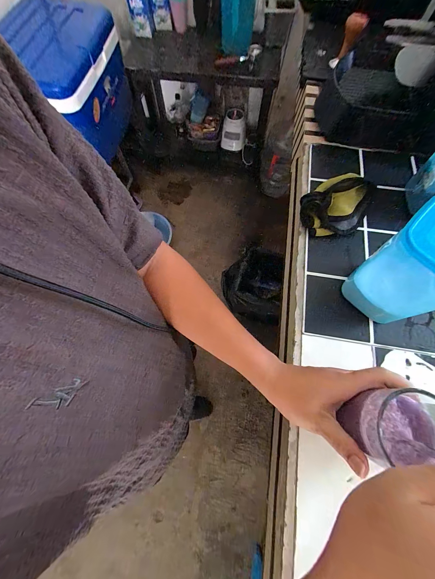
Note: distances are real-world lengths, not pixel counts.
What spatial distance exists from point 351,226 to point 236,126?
1499 millimetres

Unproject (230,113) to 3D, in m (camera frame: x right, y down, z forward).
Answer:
(0.082, -1.139, 1.499)

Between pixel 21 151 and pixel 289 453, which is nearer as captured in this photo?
pixel 21 151

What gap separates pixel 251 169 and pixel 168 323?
166.7 centimetres

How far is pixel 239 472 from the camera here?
1.096 metres

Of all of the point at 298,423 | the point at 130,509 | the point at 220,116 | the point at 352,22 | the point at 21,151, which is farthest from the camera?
the point at 220,116

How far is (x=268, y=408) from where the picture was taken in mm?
1177

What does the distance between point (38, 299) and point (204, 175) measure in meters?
1.793

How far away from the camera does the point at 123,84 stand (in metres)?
1.163

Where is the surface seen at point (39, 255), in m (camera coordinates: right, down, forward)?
(-0.126, -0.024, 0.165)

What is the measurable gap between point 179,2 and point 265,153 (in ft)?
2.720

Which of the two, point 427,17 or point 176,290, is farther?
point 427,17

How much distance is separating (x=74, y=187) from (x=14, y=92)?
2.31 inches

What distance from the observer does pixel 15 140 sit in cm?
14.2

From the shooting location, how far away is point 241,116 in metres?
1.485

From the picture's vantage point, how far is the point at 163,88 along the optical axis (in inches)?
57.06

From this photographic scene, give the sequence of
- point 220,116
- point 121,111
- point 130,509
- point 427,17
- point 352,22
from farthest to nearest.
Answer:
point 220,116 → point 121,111 → point 130,509 → point 352,22 → point 427,17

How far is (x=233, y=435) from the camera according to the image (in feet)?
3.825

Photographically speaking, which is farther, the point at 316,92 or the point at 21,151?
the point at 316,92

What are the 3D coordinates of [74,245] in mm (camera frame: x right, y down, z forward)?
(-116, -36, 189)

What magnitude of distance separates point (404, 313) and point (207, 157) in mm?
1805

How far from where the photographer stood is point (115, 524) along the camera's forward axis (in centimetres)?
105.2

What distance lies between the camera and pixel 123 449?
9.28 inches
